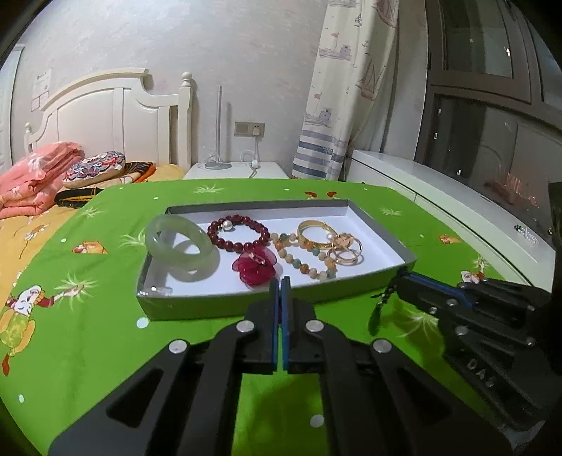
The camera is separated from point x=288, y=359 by 6.6cm.
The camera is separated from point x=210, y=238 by 26.2cm.
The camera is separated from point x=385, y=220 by 37.8cm.
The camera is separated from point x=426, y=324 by 17.4cm.
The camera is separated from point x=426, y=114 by 77.4cm.
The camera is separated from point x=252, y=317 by 8.9cm.
